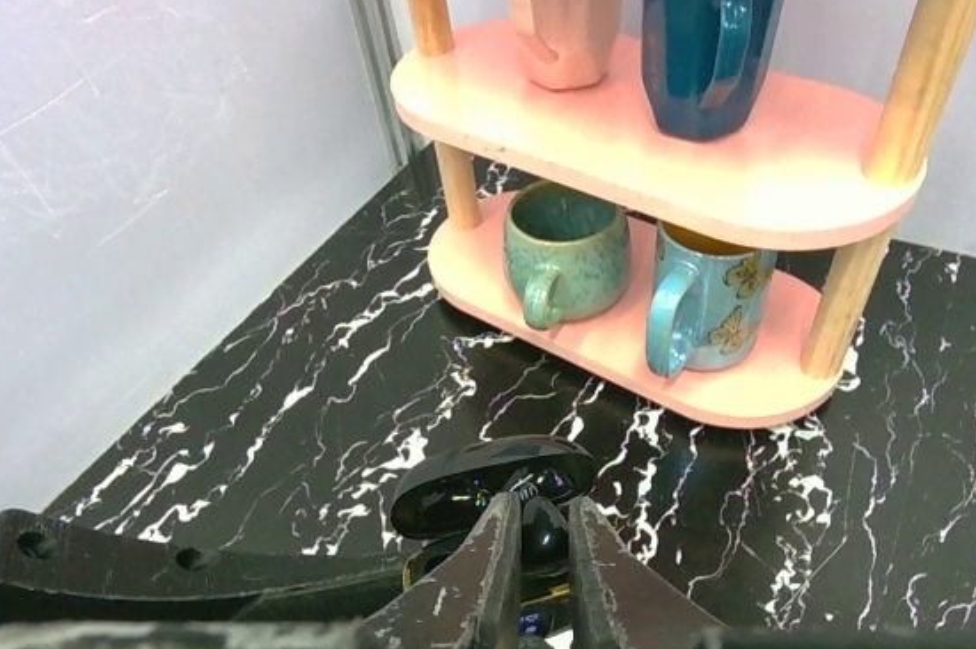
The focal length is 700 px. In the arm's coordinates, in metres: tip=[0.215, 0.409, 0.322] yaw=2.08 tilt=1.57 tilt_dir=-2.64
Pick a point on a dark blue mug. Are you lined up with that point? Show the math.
Dark blue mug: pixel (708, 39)
Going straight down, the gripper lands at: (545, 526)
Error right in the image ≈ 0.086 m
Error up in the image ≈ 0.322 m
Image right, in the arm's axes = (cos(yaw), sin(yaw)) = (cos(2.08), sin(2.08)) = (-0.487, 0.873)
Image up, in the arm's axes = (-sin(yaw), cos(yaw)) = (-0.873, -0.487)
Move = error right × image right + error up × image up = 0.086 × (-0.487, 0.873) + 0.322 × (-0.873, -0.487) = (-0.323, -0.082) m
Target = tip + move = (0.215, 0.409) + (-0.323, -0.082) = (-0.108, 0.327) m
Length of the move = √((-0.323)² + (-0.082)²) = 0.333 m
Lined up (within 0.02 m)? 0.333 ≥ 0.02, so no
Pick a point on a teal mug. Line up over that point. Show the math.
Teal mug: pixel (577, 288)
Going straight down, the gripper lands at: (545, 526)
Error right in the image ≈ 0.002 m
Error up in the image ≈ 0.347 m
Image right, in the arm's axes = (cos(yaw), sin(yaw)) = (cos(2.08), sin(2.08)) = (-0.487, 0.873)
Image up, in the arm's axes = (-sin(yaw), cos(yaw)) = (-0.873, -0.487)
Move = error right × image right + error up × image up = 0.002 × (-0.487, 0.873) + 0.347 × (-0.873, -0.487) = (-0.304, -0.167) m
Target = tip + move = (0.215, 0.409) + (-0.304, -0.167) = (-0.089, 0.242) m
Length of the move = √((-0.304)² + (-0.167)²) = 0.347 m
Already lined up (within 0.02 m)? 0.347 ≥ 0.02, so no
